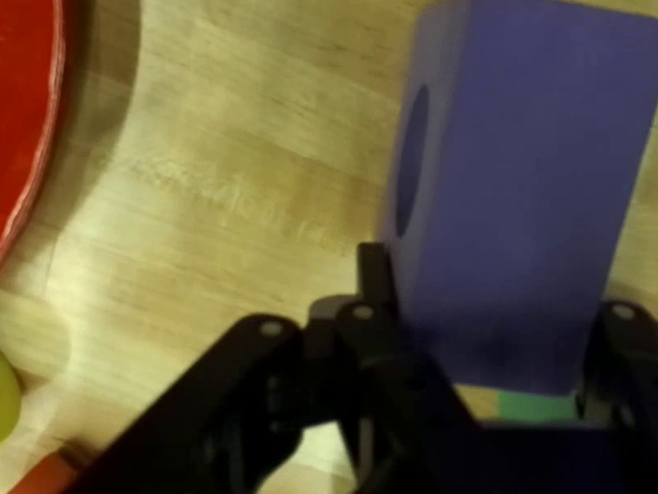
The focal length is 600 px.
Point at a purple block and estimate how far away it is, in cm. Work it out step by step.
Location: (544, 167)
Edges: (478, 385), (551, 0)
Apparent size = √((551 − 478)² + (385 − 0)²) = 392 px
Actual size ≈ 7.5 cm
Distance = focal length × actual size / apparent size = 600 × 7.5 / 392 = 11.5 cm
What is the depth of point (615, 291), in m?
0.199
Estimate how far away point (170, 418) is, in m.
0.093
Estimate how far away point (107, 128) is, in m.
0.183
